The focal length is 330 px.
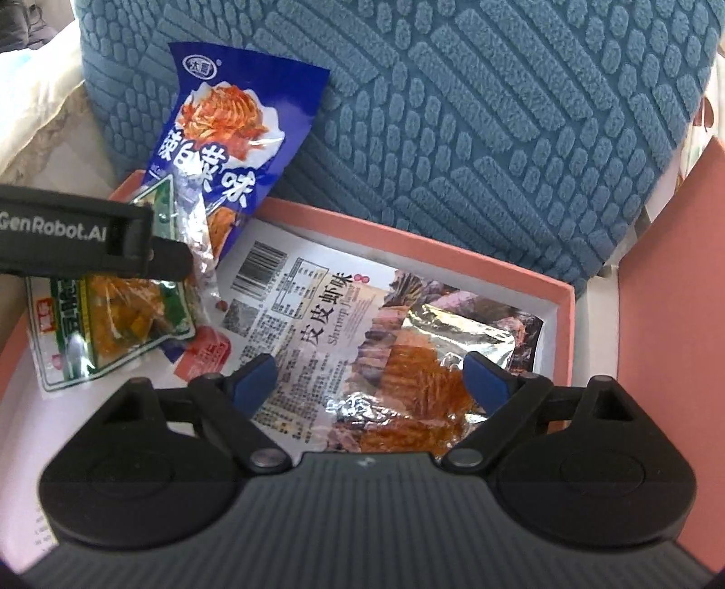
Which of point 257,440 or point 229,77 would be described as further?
point 229,77

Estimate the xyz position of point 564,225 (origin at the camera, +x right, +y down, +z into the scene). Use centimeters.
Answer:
(9.7, -2.7, 14.4)

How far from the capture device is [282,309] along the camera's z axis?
0.18 m

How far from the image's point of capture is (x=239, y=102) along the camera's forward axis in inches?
6.21

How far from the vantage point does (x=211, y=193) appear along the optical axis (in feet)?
0.54

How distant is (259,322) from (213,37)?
0.16 metres

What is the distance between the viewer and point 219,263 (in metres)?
0.17

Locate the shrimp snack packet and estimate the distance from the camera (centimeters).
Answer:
(363, 335), 16.6 centimeters

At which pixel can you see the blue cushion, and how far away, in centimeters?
[453,113], 12.8 centimeters

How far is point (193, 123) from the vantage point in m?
0.17

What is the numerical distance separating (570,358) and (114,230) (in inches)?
7.64

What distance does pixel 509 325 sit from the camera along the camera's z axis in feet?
0.54

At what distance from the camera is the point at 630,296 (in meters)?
0.15

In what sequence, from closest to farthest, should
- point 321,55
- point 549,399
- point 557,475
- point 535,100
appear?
point 557,475, point 549,399, point 535,100, point 321,55

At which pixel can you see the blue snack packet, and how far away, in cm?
(227, 140), 16.2 cm

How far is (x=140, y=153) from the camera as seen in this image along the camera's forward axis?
188 mm

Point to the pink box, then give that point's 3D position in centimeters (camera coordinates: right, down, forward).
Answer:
(562, 312), at (10.3, 1.7, 15.7)

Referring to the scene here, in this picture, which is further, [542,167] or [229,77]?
[229,77]

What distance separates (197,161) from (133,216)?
4.02 inches

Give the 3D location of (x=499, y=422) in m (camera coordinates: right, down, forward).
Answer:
(0.030, 0.032, 0.067)

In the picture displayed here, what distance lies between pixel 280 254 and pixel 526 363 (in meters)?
0.15
